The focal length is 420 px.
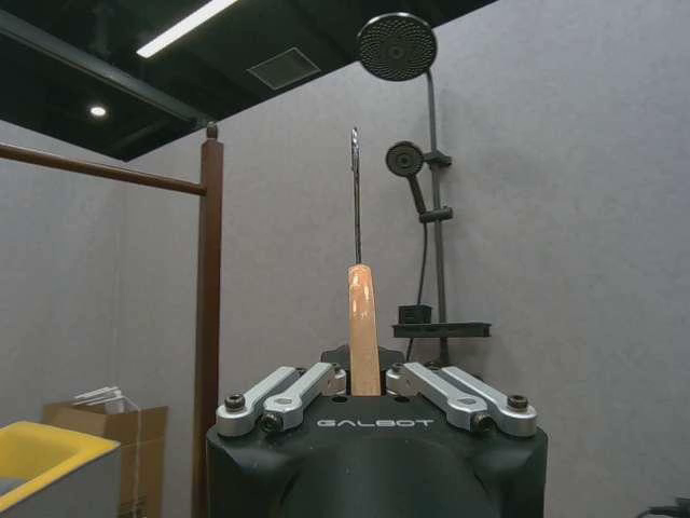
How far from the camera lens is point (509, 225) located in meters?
1.269

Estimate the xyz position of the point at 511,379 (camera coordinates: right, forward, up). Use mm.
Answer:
(490, 1205, -338)

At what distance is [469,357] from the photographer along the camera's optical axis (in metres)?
1.278

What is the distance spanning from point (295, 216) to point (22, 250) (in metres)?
1.463

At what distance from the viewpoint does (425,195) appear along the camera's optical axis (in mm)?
1425

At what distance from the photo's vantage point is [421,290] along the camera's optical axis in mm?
1378

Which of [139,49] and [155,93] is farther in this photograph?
[155,93]

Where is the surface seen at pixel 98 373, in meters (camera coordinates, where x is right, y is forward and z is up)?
(-1.338, 2.313, -0.622)

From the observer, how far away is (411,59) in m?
1.184

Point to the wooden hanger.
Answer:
[363, 325]

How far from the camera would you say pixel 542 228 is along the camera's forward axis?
1214 millimetres

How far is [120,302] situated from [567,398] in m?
2.297

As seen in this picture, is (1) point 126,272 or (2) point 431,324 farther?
(1) point 126,272

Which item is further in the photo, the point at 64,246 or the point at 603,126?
the point at 64,246

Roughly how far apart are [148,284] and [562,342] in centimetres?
201.8

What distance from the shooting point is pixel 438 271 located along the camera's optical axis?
4.307 ft

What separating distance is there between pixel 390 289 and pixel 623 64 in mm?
934

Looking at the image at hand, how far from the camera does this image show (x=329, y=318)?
1584 mm
